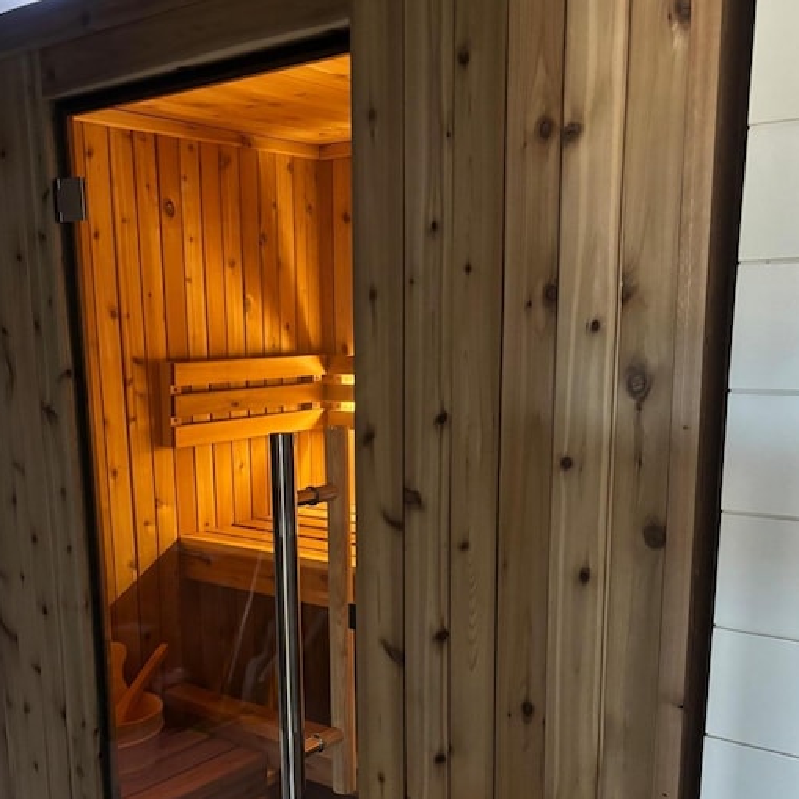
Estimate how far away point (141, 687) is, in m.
2.569
